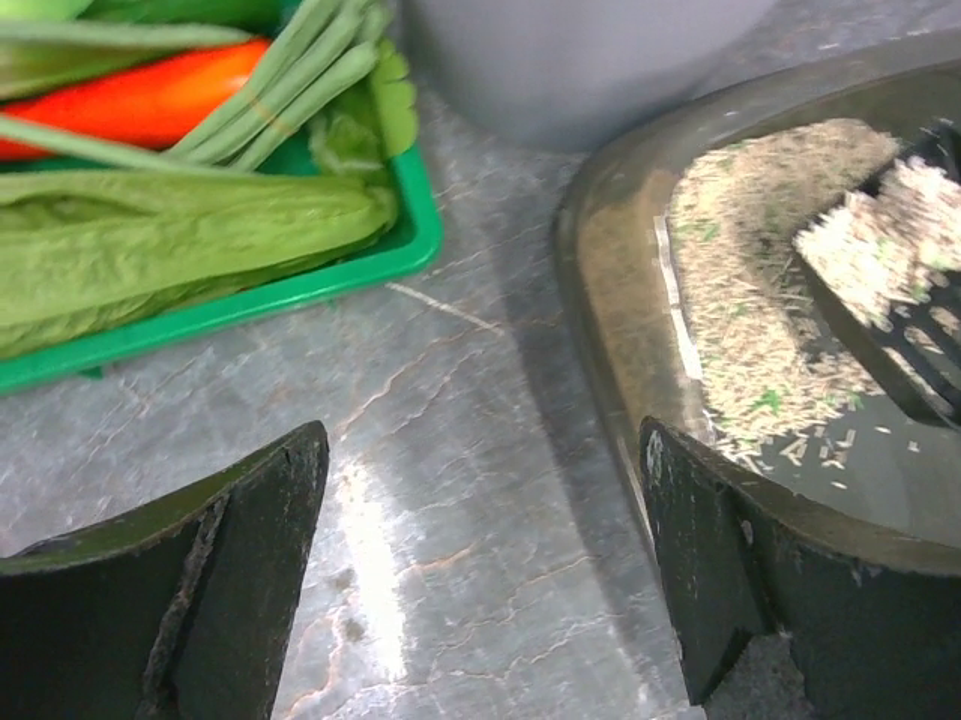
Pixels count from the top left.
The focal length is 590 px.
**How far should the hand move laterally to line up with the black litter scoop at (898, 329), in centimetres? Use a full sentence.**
In the left-right direction, the black litter scoop at (898, 329) is displaced from the claw by 17.9 centimetres right.

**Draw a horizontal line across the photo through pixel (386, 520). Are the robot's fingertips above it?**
Yes.

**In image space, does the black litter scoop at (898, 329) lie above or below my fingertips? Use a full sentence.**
The black litter scoop at (898, 329) appears above the fingertips in the picture.

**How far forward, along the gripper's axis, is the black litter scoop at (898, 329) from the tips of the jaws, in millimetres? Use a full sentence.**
The along-axis distance from the fingertips to the black litter scoop at (898, 329) works out to 90 millimetres.

